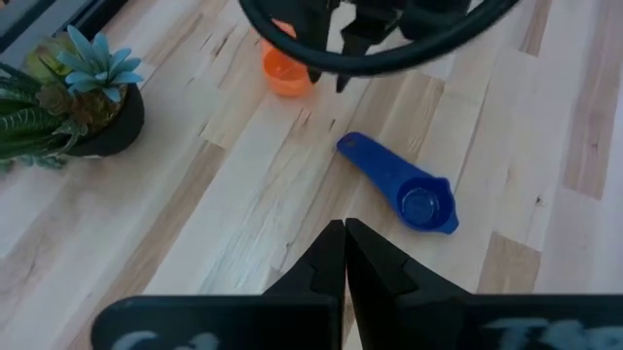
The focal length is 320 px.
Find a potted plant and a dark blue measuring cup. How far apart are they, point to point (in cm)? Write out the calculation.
Potted plant: at (72, 111), depth ≈ 23.4 cm
Dark blue measuring cup: at (419, 192), depth ≈ 29.5 cm
Gap in the image plane ≈ 28.7 cm
Depth gap = 29.5 - 23.4 = 6.1 cm
Total distance = sqrt(gap in the image plane^2 + depth gap^2) = sqrt(28.7^2 + 6.1^2) = 29.3 cm
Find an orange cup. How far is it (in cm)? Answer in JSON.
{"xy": [286, 76], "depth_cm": 34.6}
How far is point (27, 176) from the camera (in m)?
0.313
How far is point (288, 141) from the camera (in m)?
0.328
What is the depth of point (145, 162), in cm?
32.0
